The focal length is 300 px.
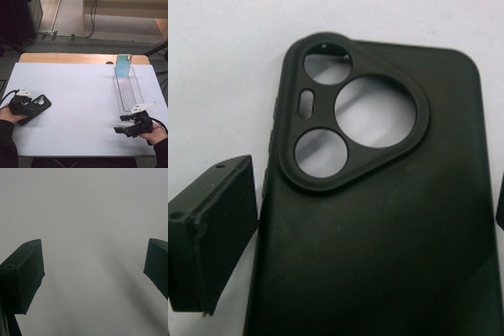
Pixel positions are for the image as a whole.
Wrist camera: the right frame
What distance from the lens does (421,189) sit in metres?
0.09

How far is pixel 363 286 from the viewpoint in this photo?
0.08 meters

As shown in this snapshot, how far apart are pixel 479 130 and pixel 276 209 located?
0.08m

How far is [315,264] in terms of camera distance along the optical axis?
0.09 meters

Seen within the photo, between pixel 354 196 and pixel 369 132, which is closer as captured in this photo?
pixel 354 196

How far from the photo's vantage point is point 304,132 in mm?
108

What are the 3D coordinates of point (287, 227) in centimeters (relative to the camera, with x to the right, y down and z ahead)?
(-1.4, 1.7, 8.8)

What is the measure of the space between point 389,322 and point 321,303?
19 millimetres

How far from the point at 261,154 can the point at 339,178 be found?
40 mm

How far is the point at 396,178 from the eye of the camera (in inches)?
3.63

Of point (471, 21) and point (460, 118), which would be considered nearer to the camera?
point (460, 118)

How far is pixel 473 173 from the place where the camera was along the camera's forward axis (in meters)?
0.09

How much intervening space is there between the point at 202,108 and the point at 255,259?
0.07 m

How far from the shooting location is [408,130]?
120 mm

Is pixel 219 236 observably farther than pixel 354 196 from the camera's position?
No

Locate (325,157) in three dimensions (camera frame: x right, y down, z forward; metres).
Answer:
(-0.004, -0.004, 0.115)

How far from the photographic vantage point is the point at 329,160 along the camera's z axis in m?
0.12
